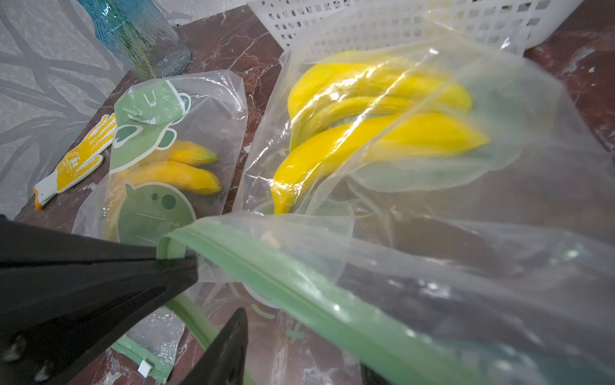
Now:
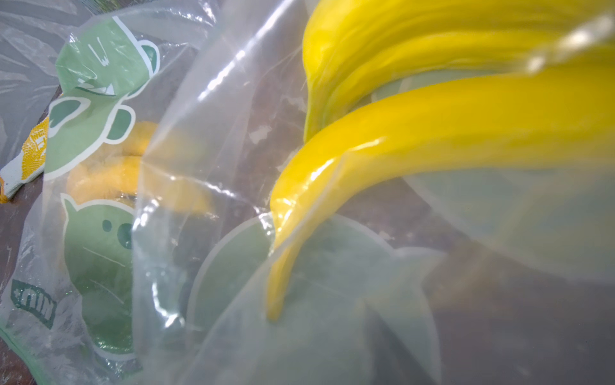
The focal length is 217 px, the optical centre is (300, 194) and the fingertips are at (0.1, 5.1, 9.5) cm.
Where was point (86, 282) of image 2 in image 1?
[132, 238]
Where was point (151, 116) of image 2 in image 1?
[183, 136]
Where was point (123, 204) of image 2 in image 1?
[167, 184]
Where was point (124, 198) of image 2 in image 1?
[166, 181]
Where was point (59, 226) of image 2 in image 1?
[117, 202]
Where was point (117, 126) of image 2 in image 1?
[164, 140]
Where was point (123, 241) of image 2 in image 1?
[165, 204]
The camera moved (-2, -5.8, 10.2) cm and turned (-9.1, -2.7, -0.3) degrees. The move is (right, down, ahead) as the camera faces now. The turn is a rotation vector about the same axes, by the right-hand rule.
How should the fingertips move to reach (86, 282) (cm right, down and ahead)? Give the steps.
Same point in image 1: (132, 238)
Lens distortion: small
Corrected for the turn = (132, 238) rotated by (9.1, 2.7, 0.3) degrees = (151, 201)
Disparity in y = 201 - 282 = -81 px
Pixels from centre = 201 - 194 = 7 px
Depth = (focal length · move down - pixels from centre · move ahead) / disparity = (217 · (-5.8) - 7 · 10.2) / (-81) = (-1258.6 - 71.4) / (-81) = -1330 / (-81) = 16.4 cm
Right of the camera ≈ -16.2 cm
Down from the camera ≈ 6.2 cm
From the fingertips = (right, down, depth) - fingertips = (-16.2, 6.2, 16.4) - (0.1, 5.1, 9.5) = (-16.3, 1.1, 6.9) cm
Would closing now pinch that exact spot? no
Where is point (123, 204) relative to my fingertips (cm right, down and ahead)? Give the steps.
Same point in image 1: (167, 184)
Lens distortion: small
Corrected for the turn = (167, 184) rotated by (9.1, 2.7, 0.3) degrees = (178, 149)
Disparity in x = 178 - 123 = 55 px
Pixels from centre = 178 - 300 = -122 px
Depth = (focal length · move right - pixels from centre · move ahead) / disparity = (217 · (-2) - (-122) · 10.2) / 55 = (-434 - (-1244.4)) / 55 = 810.4 / 55 = 14.7 cm
Right of the camera = (x - centre x) · depth / focal length = (123 - 300) · 14.7 / 217 = -12.0 cm
Down from the camera = (y - centre y) · depth / focal length = (204 - 194) · 14.7 / 217 = 0.7 cm
From the fingertips = (right, down, depth) - fingertips = (-12.0, 0.7, 14.7) - (0.1, 5.1, 9.5) = (-12.1, -4.4, 5.2) cm
Would closing now pinch that exact spot? no
